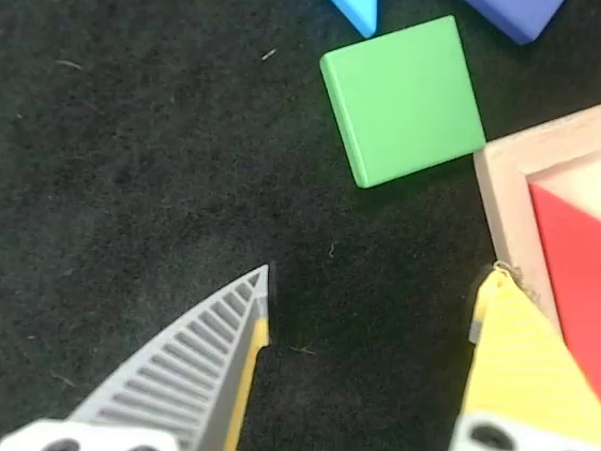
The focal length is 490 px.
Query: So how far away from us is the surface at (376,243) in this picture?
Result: 13.7 cm.
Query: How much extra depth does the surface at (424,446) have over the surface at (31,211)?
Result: 2.4 cm.
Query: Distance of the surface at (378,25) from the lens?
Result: 12.7 cm.
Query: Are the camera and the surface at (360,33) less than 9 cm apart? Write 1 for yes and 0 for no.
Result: 0
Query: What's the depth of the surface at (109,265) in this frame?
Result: 13.1 cm.
